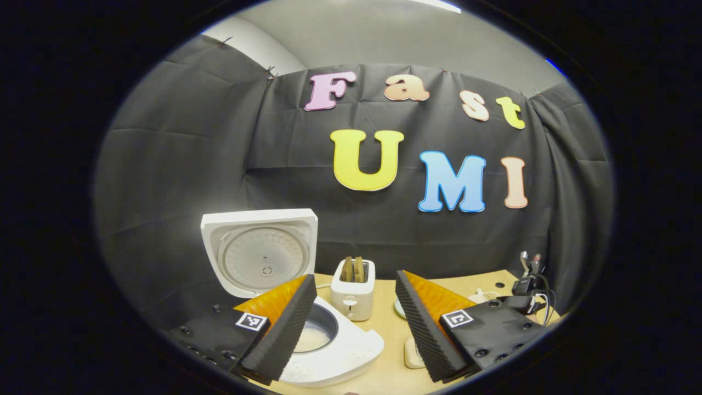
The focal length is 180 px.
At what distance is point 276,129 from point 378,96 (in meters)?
0.622

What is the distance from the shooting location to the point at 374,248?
826 millimetres

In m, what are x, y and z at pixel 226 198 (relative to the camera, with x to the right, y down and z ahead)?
(-0.656, -0.010, 0.742)

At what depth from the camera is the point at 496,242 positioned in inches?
27.81

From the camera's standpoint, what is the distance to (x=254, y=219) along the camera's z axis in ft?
0.991

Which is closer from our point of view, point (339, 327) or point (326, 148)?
point (339, 327)

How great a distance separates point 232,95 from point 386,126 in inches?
36.14

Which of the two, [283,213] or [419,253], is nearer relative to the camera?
[283,213]

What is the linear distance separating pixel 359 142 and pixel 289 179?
416mm

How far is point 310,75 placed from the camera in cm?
86.0

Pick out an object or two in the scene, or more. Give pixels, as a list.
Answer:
- rice cooker [329,346]
- desk [395,362]

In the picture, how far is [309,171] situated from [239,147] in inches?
18.16

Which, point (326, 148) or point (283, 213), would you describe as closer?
point (283, 213)

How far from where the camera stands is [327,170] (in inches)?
33.17

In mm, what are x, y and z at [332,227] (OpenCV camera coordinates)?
(-102, 149, 845)

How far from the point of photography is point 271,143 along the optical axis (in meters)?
0.874

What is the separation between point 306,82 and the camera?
0.862 metres

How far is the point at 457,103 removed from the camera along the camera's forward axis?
0.704 metres
